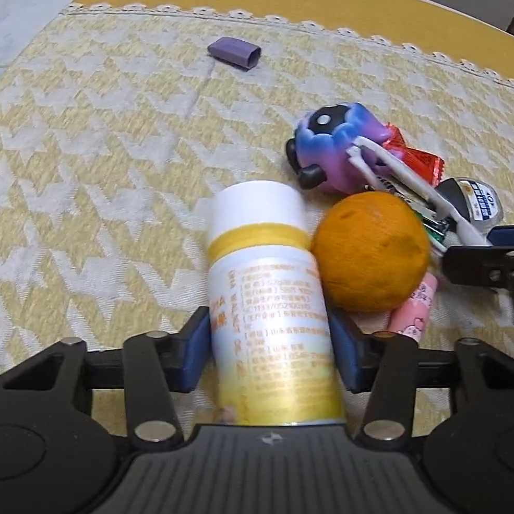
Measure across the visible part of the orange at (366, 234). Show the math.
Real size ≈ 5.1 cm
Edges: (354, 194), (390, 309)
Apparent size = √((390 − 354)² + (309 − 194)²) = 121 px
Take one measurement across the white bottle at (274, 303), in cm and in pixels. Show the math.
Real size ≈ 4.0 cm
Edges: (210, 311), (323, 298)
Apparent size = √((323 − 210)² + (311 − 298)²) = 114 px
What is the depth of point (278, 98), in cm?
26.5
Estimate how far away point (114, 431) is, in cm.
13.1
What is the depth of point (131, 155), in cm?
21.6
